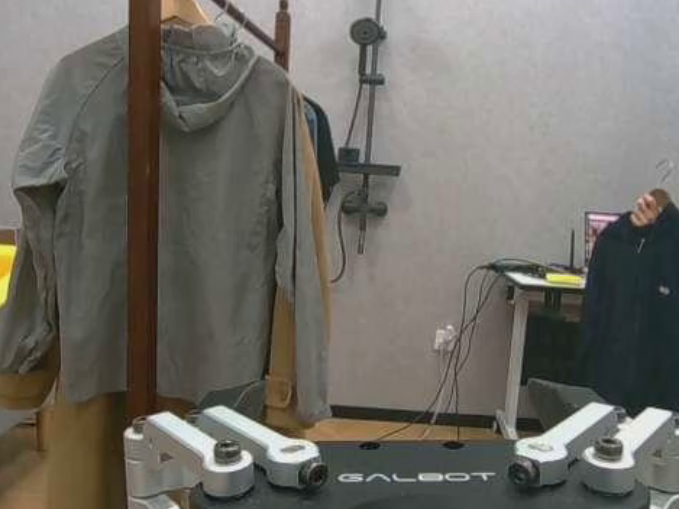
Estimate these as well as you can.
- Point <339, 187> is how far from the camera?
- 240 centimeters
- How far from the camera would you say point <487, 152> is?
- 238 centimeters
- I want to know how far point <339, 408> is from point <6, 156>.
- 182 centimeters
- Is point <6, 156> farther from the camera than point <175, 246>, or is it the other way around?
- point <6, 156>
